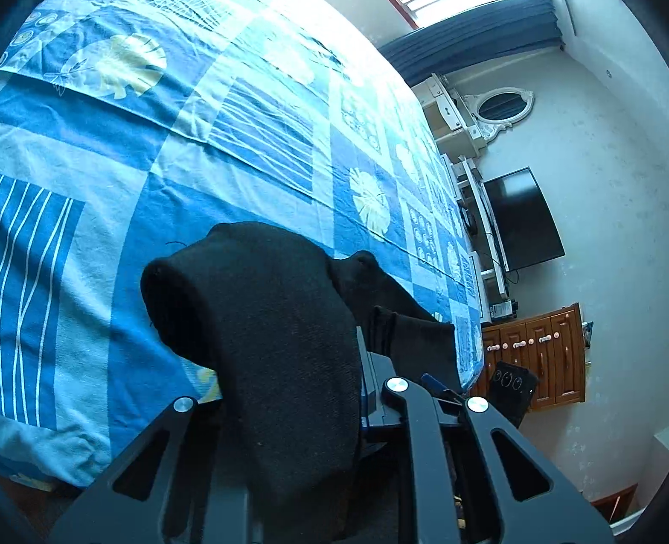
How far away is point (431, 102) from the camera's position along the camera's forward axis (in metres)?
2.276

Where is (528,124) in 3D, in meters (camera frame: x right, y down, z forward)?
(2.057, -1.540, 1.873)

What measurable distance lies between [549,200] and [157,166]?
2.646 metres

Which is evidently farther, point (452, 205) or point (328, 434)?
point (452, 205)

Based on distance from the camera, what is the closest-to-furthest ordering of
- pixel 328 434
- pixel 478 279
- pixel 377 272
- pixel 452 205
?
pixel 328 434, pixel 377 272, pixel 452 205, pixel 478 279

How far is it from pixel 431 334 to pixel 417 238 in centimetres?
23.3

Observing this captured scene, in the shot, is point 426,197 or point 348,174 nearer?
point 348,174

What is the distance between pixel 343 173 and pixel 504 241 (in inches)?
74.28

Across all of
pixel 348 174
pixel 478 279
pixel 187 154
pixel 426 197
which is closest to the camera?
pixel 187 154

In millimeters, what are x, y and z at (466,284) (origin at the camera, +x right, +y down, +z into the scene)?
(476, 46, 860)

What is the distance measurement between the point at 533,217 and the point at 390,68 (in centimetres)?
151.6

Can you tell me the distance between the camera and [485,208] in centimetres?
188.5

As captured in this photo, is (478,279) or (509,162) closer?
(478,279)

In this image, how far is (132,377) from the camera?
4.82 inches

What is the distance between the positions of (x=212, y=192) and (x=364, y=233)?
0.774ft

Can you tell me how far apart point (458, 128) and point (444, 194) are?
1623 millimetres

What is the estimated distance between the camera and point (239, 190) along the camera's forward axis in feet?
0.759

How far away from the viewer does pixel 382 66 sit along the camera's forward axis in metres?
0.986

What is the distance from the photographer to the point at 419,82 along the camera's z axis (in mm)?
2493

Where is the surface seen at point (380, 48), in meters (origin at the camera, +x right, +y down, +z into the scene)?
(0.517, -2.459, 2.089)

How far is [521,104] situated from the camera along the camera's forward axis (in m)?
1.914

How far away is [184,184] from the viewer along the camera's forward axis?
188 mm

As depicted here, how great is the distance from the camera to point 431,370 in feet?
1.309
